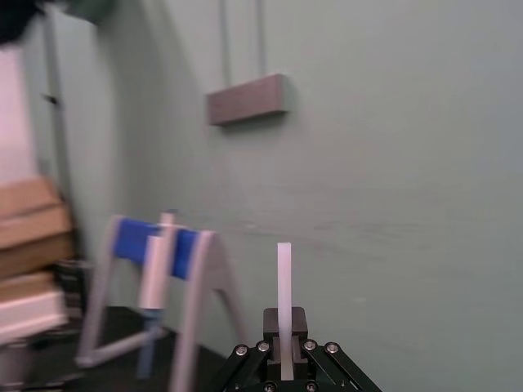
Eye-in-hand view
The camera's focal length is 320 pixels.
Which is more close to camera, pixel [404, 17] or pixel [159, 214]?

Pixel [404, 17], by the look of it.

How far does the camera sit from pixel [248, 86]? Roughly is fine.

Estimated at 81 cm.

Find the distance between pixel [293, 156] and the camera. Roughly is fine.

Somewhere near 78 cm.

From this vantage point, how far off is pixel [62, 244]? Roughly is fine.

Around 167 cm.

